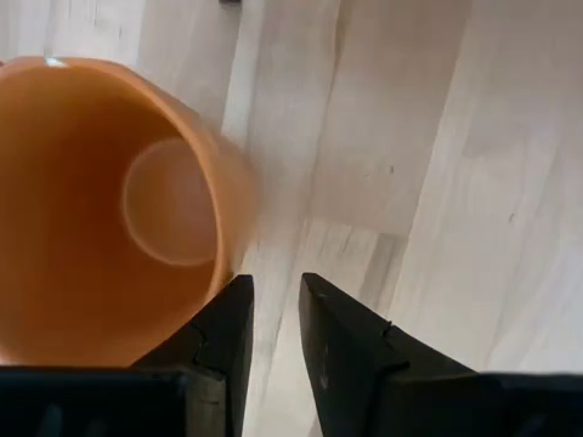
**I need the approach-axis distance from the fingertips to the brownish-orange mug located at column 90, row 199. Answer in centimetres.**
6.3 cm

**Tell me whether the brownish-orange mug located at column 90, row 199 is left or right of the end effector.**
left

